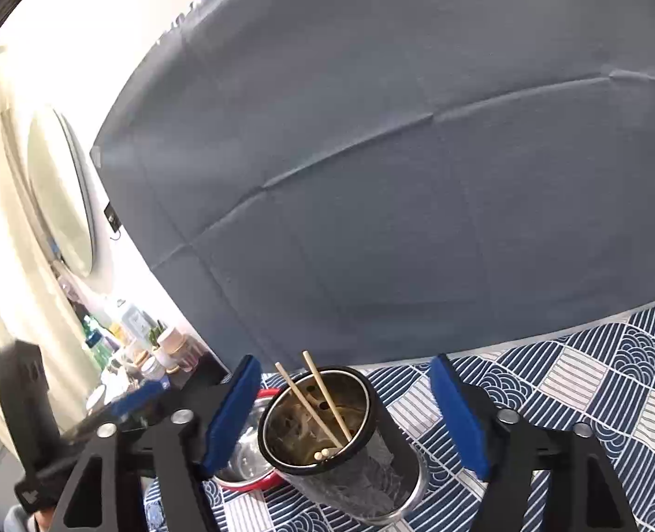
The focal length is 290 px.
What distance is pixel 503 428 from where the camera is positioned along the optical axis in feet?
0.206

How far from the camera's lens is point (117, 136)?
0.372 meters

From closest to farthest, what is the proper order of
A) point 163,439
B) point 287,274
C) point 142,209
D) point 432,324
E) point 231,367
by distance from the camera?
1. point 163,439
2. point 432,324
3. point 287,274
4. point 142,209
5. point 231,367

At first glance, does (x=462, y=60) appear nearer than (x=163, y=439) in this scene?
No

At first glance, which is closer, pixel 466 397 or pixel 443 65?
pixel 466 397

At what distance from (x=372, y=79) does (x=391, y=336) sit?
32.6 centimetres

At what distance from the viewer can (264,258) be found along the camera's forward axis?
0.389m

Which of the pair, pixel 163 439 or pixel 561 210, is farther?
pixel 561 210

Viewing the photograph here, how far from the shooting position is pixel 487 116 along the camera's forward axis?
0.208 metres

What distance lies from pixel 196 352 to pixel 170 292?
0.156m

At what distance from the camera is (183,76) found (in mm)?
282

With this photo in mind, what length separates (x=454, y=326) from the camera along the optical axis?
345 millimetres

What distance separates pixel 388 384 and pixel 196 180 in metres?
0.402

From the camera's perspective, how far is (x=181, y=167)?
1.172ft

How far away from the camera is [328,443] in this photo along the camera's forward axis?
0.725 feet

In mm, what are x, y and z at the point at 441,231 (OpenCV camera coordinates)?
(121, -38, 286)

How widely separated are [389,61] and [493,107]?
0.105m

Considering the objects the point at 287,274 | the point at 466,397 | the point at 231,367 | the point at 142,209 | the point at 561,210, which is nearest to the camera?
the point at 466,397

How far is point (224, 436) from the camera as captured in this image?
7.5 centimetres

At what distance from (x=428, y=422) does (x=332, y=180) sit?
0.310m

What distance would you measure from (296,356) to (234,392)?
1.366 feet

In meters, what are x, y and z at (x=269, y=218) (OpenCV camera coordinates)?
(-0.073, -0.060, 0.350)

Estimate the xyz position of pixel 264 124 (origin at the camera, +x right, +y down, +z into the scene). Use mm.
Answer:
(-71, -159, 287)
